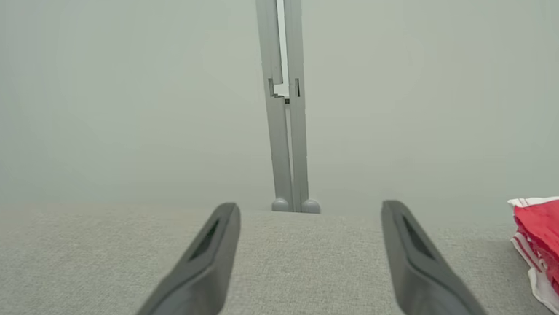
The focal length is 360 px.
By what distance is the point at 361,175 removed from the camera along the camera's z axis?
75.4 cm

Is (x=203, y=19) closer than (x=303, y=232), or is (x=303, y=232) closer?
(x=303, y=232)

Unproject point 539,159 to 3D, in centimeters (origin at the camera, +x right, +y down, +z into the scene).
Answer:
(49.3, 0.3, 65.2)

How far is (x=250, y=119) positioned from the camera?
30.60 inches

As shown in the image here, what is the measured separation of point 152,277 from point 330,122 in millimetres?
480

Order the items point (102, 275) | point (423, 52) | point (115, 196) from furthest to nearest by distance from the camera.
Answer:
point (115, 196) → point (423, 52) → point (102, 275)

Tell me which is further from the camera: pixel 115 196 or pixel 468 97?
pixel 115 196

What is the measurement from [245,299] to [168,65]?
0.599 m

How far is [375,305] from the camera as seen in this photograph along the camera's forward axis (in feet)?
0.968

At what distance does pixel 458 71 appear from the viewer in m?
0.639

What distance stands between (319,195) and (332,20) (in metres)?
0.356

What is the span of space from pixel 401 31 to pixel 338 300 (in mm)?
512

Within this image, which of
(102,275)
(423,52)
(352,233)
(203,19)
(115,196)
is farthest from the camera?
(115,196)

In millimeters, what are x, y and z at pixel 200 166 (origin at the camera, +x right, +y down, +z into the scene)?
(-182, 22, 850)

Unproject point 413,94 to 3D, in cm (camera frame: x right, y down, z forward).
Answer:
(25.2, -11.8, 67.3)

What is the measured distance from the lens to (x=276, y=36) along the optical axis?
707mm

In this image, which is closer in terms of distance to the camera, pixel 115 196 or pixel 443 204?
pixel 443 204

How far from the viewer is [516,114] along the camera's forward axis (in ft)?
2.087

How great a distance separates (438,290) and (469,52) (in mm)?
663

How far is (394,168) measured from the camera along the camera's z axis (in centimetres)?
73.0

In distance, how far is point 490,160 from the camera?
675 millimetres

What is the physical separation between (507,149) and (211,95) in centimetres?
60.1

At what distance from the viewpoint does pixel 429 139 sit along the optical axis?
692mm
